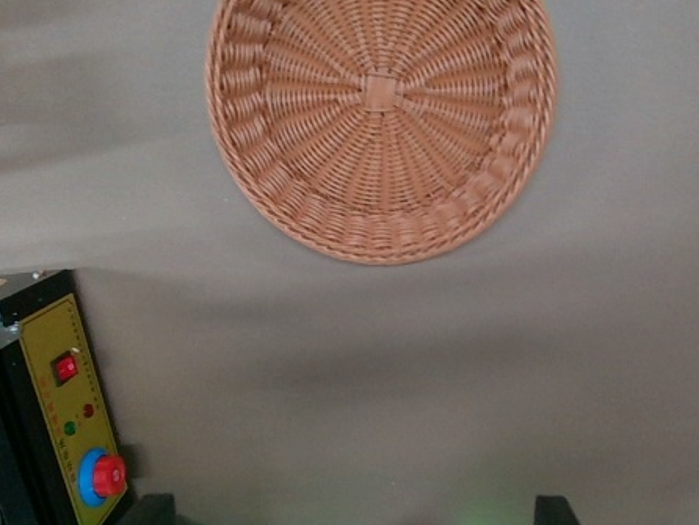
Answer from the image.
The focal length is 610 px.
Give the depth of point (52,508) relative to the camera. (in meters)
Point (52,508) sits about 0.558 meters away.
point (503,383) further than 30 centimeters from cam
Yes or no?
yes
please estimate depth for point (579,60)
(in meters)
The camera is 0.546 meters from point (579,60).
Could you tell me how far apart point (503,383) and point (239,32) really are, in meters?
About 0.419 meters apart.
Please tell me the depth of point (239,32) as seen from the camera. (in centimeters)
I'd estimate 53.4 centimeters.
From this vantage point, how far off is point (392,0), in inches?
It's about 21.2 inches away.
